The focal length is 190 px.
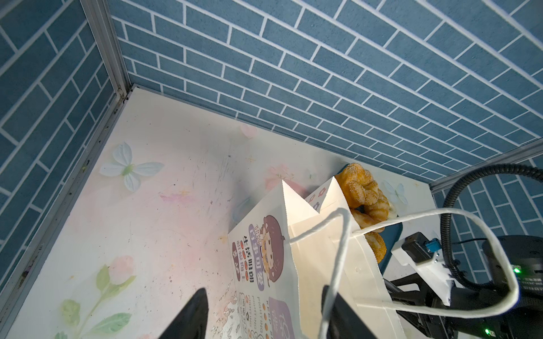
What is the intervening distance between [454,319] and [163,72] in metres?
0.74

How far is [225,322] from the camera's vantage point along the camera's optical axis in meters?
0.38

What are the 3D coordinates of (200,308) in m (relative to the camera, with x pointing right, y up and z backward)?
(-0.027, -0.048, -0.079)

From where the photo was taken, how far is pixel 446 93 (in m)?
0.49

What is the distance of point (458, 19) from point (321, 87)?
269mm

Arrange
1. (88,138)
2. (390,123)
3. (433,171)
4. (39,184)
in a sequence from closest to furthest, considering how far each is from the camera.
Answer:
(39,184), (88,138), (390,123), (433,171)

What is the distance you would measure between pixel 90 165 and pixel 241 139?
0.36 metres

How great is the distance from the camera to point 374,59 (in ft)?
1.45

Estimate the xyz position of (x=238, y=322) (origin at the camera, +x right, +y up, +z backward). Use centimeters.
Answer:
(-5.3, -26.2, -38.5)

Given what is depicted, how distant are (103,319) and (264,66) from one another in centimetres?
58.6

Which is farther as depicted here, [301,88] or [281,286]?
[301,88]

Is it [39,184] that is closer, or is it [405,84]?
[39,184]

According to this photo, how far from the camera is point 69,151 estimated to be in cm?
40.4

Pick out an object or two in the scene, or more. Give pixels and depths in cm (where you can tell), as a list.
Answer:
- cord handle (338, 263)
- twisted sugar pastry (358, 184): 52.6 cm

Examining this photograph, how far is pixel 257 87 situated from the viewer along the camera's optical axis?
526mm

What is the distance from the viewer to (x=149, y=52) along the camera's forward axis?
47.7 cm

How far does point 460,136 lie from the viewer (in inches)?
24.21

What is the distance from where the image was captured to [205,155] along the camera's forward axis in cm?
51.9
